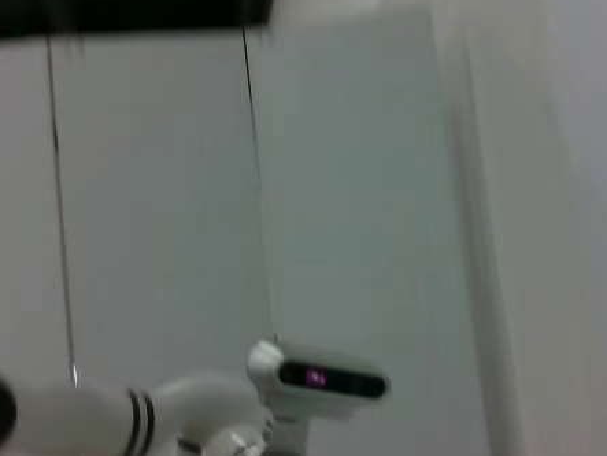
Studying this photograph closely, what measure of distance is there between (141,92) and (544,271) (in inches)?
33.86

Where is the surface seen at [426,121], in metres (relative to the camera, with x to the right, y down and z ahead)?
(0.231, -0.200, 1.559)

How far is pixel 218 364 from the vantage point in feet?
5.088

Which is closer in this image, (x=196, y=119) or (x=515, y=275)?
(x=515, y=275)

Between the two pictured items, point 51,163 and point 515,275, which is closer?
point 515,275

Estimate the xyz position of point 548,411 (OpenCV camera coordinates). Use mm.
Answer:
(376, 282, 1252)

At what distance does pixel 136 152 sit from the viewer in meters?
1.630

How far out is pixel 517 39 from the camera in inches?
50.34

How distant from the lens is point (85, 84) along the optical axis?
1.657 meters

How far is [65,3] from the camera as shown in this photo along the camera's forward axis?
4305 millimetres

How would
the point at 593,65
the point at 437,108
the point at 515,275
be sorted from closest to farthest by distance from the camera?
the point at 593,65 < the point at 515,275 < the point at 437,108

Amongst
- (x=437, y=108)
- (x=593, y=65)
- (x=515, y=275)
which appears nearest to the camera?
(x=593, y=65)

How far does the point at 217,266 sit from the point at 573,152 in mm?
728

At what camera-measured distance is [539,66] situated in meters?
1.209

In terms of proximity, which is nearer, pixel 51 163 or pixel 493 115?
pixel 493 115

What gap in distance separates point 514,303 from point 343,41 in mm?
611

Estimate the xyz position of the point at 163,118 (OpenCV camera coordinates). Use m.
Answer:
(-0.270, -0.212, 1.640)

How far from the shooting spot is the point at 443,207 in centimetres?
152.8

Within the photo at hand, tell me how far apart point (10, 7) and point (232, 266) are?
324.0cm

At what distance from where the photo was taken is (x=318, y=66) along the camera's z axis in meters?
1.618

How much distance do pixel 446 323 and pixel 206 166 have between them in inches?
21.58

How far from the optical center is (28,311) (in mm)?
1570

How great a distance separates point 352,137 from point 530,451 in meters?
0.655
